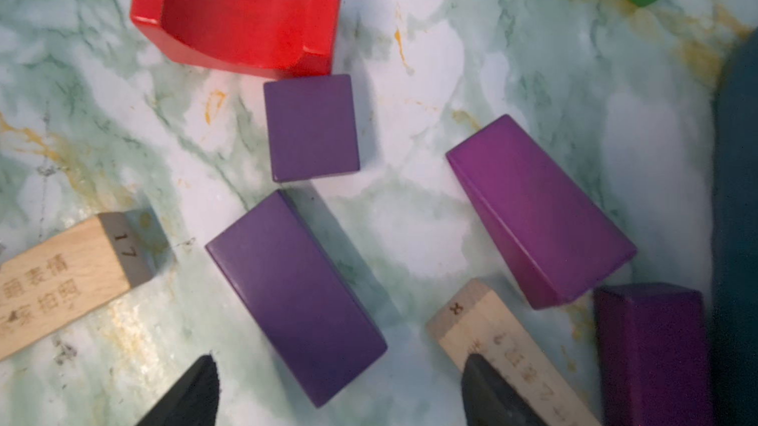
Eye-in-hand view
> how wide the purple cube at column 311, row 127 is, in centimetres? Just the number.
2.9
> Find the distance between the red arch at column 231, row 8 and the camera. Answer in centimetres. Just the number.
11.1
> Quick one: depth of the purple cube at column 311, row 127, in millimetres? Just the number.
110
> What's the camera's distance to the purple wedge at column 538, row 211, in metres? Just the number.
0.116
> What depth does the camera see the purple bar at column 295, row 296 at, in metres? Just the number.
0.109
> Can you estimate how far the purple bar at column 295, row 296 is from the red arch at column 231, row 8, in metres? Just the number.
0.091
